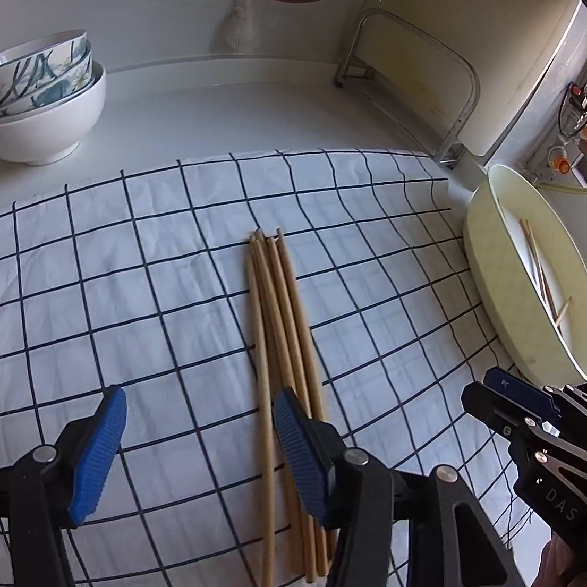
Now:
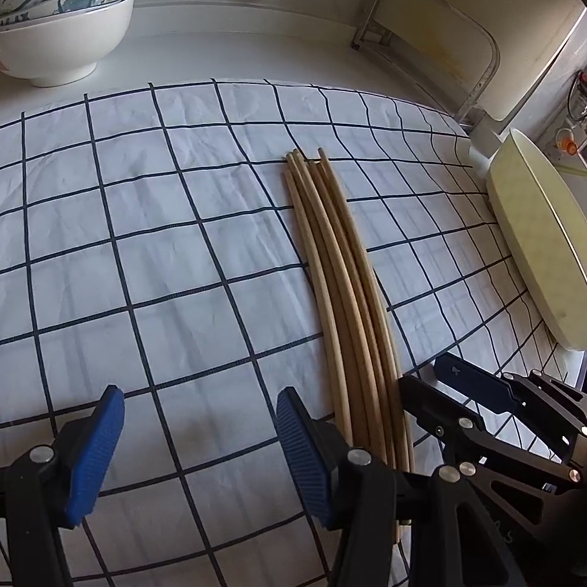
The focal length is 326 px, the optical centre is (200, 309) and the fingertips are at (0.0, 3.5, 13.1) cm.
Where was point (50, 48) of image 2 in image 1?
[31, 139]
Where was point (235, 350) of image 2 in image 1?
[183, 424]
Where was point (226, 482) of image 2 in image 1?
[174, 520]
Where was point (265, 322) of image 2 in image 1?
[208, 401]
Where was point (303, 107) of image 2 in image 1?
[266, 179]
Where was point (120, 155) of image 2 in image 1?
[96, 249]
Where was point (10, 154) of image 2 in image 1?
[5, 245]
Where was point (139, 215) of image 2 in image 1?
[111, 310]
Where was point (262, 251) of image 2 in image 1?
[210, 339]
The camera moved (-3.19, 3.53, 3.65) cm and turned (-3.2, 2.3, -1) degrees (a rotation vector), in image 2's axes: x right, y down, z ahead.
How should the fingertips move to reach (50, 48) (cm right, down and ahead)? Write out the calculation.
Match in image 1: (31, 139)
Lens distortion: too large to triangulate
Estimated depth ≈ 15.0 cm
Right of the camera ≈ -10.2 cm
Down from the camera ≈ -17.9 cm
Offset = (right, down, depth) - fingertips = (-10.2, -17.9, 15.0) - (0.0, 3.5, 13.1) = (-10.2, -21.4, 1.9) cm
Between the fingers? no
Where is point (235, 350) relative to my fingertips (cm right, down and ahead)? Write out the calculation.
Match in image 1: (183, 424)
Lens distortion: small
With the camera's turn undone = (183, 424) rotated by (3.2, -2.3, 1) degrees = (168, 404)
Disparity in x = 168 - 235 = -67 px
Pixels from centre = 168 - 200 = -32 px
Depth = (focal length · move right - pixels from centre · move ahead) / disparity = (326 · (-3.19) - (-32) · 3.65) / (-67) = (-1039.94 - (-116.8)) / (-67) = -923.14 / (-67) = 13.8 cm
Right of the camera = (x - centre x) · depth / focal length = (235 - 200) · 13.8 / 326 = 1.5 cm
Down from the camera = (y - centre y) · depth / focal length = (350 - 309) · 13.8 / 326 = 1.7 cm
Offset = (right, down, depth) - fingertips = (1.5, 1.7, 13.8) - (0.0, 3.5, 13.1) = (1.5, -1.8, 0.7) cm
Between the fingers? maybe
